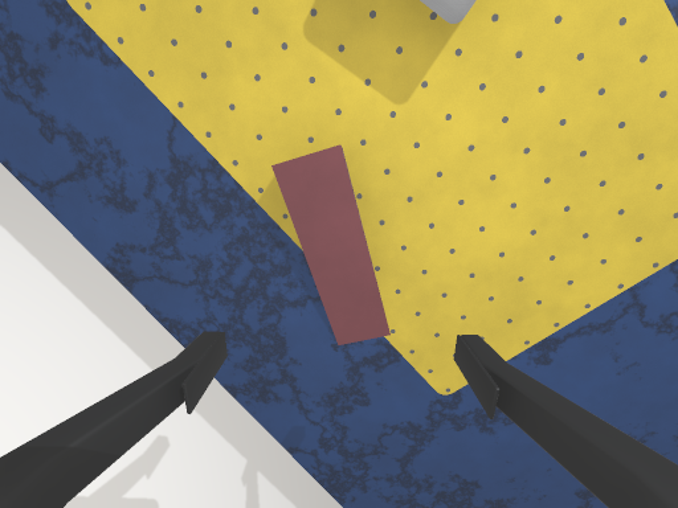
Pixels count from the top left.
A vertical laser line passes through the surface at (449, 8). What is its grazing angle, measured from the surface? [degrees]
0

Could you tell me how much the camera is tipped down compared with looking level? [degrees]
73

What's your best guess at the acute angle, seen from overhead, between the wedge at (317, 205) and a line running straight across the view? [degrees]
74

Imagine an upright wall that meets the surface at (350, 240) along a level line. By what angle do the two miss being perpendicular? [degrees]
8

